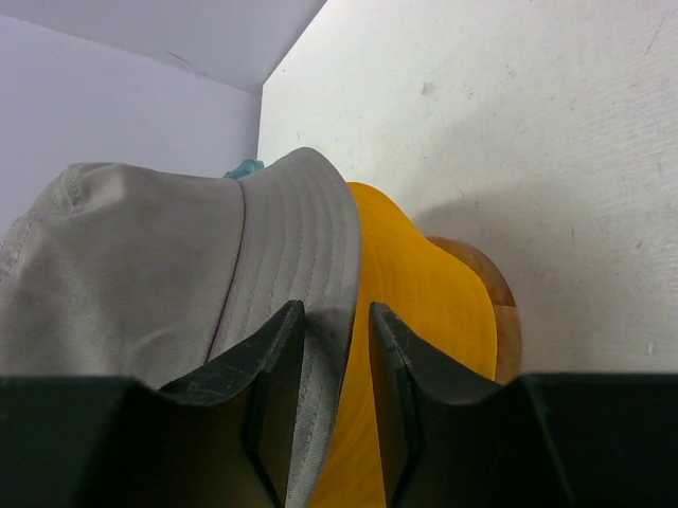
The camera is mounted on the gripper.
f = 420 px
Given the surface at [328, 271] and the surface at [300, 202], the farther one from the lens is the surface at [300, 202].
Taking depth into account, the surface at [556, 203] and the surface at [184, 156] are 27.3 inches apart.
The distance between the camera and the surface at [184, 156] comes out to 30.9 inches.
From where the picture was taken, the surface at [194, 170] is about 31.1 inches away.
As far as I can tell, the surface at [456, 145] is 13.3 inches from the camera.
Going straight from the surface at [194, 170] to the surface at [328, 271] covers 27.6 inches.
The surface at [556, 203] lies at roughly 10.0 inches from the camera.
